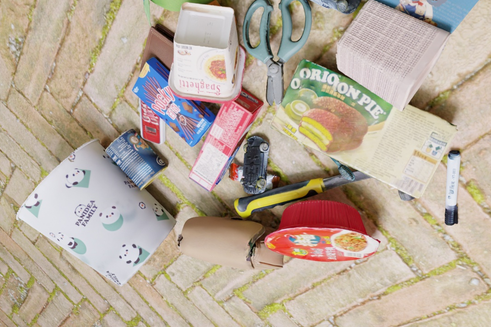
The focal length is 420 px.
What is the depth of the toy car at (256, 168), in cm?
76.0
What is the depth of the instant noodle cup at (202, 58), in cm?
63.6
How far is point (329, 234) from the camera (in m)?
0.69
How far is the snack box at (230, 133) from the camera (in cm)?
77.1
